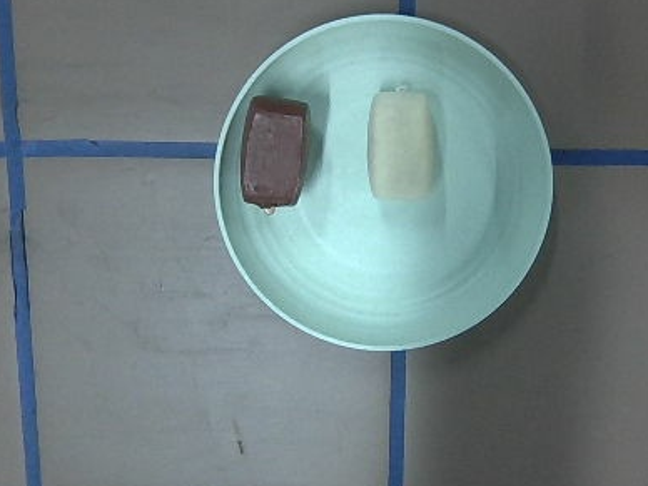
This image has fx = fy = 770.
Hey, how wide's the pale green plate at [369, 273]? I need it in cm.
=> 20.0 centimetres
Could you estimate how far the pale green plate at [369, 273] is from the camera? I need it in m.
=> 0.485 metres
